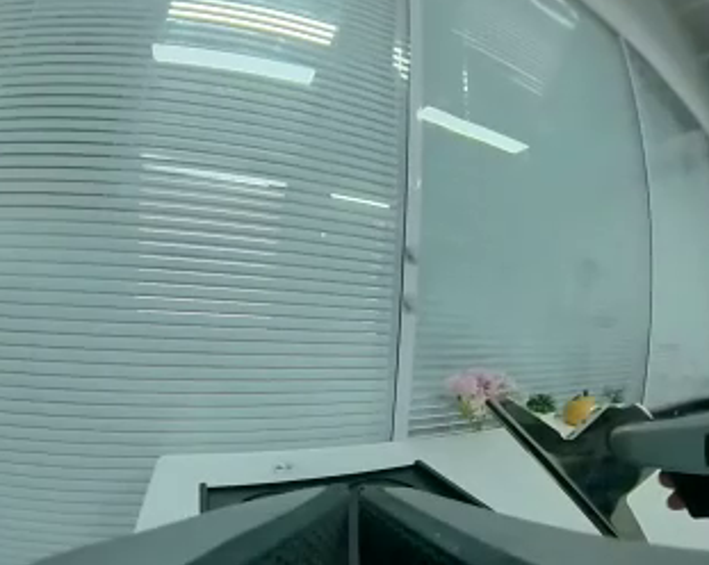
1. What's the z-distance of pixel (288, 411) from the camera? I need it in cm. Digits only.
57.3
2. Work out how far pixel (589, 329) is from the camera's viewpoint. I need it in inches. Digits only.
36.7
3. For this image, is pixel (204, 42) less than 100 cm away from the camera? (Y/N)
Y.
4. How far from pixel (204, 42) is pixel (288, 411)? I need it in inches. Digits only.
28.2
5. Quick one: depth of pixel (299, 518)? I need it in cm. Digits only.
7.6
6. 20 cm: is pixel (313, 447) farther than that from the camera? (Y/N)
Y.
